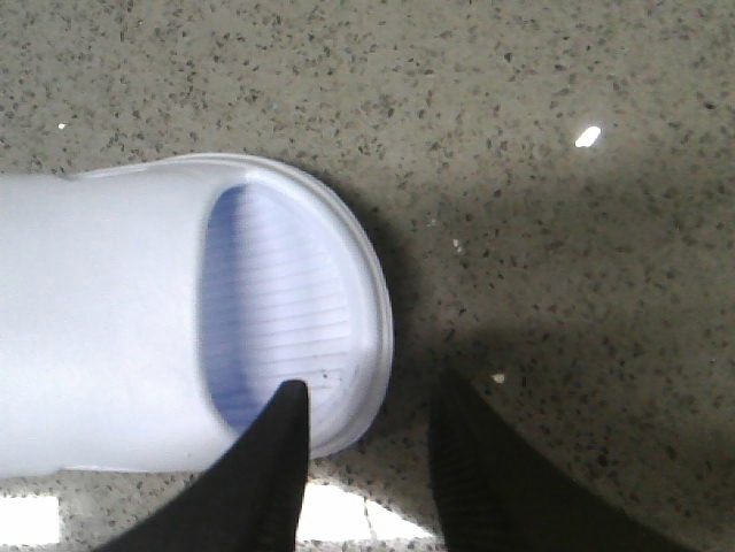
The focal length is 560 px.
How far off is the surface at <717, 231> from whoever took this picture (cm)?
16.2 cm
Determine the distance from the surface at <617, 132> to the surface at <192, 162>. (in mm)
133 mm
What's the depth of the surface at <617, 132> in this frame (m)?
0.174 m
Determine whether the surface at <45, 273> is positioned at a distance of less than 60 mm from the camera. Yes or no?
No
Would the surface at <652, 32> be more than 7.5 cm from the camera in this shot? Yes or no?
Yes
